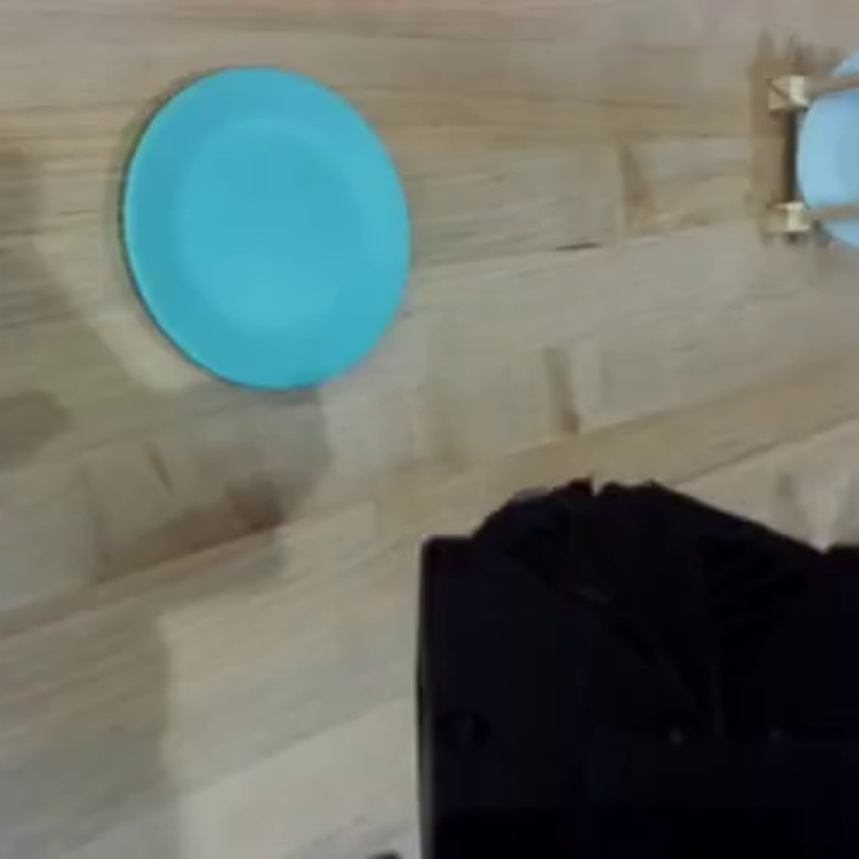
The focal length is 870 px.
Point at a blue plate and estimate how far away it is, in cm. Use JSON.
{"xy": [263, 192], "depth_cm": 31.8}
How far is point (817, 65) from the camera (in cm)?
51.0
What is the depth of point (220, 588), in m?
0.329
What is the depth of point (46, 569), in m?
0.292
